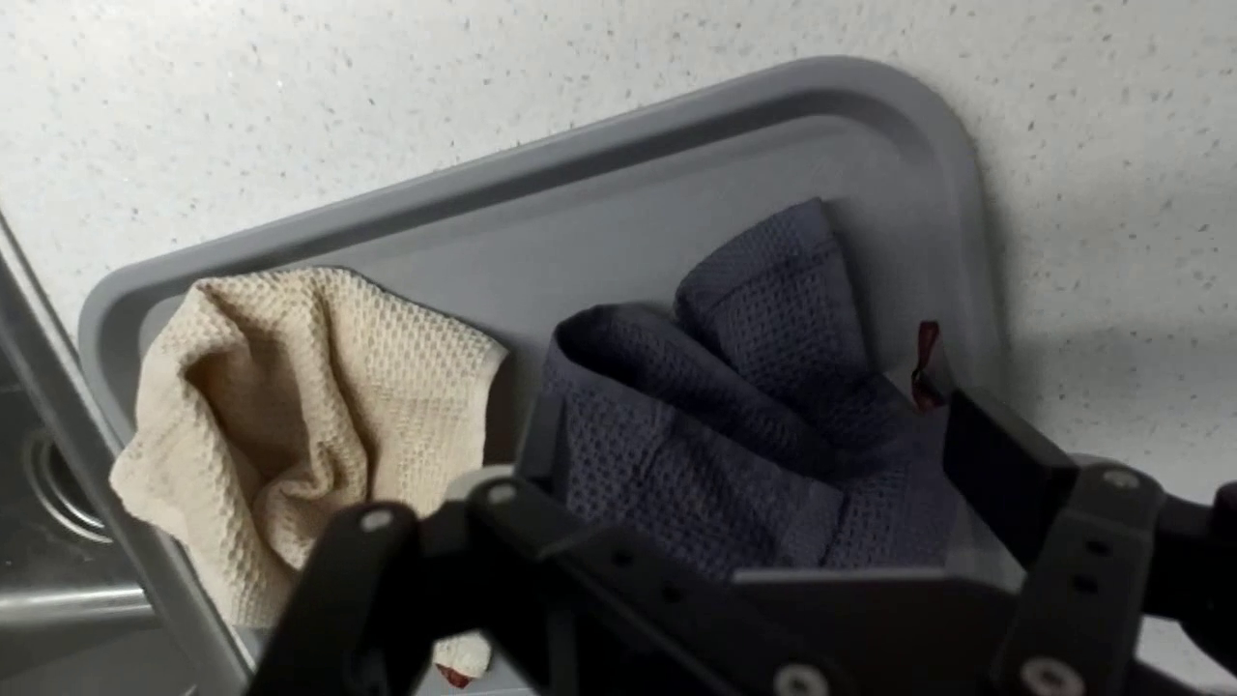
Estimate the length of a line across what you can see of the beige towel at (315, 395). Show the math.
Actual span ≈ 16.0 cm
Endpoints: (163, 532), (418, 303)
Span in pixels = √((418 - 163)² + (532 - 303)²) = 343 px
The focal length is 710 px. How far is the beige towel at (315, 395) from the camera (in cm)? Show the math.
Distance = focal length × actual span / span in pixels = 710 × 16.0 / 343 = 33.1 cm
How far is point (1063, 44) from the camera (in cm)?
24.3
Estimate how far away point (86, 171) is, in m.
0.326
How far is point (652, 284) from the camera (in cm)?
29.8
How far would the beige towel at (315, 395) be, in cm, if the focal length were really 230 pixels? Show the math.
Distance = focal length × actual span / span in pixels = 230 × 16.0 / 343 = 10.7 cm
